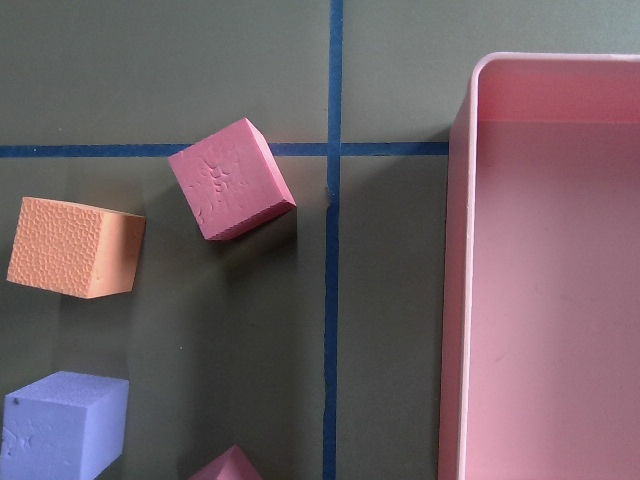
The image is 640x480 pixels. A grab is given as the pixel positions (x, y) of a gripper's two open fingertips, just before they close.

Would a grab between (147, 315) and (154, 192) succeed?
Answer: No

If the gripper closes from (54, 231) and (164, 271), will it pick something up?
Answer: No

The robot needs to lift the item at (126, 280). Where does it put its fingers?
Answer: [[68, 303], [89, 188]]

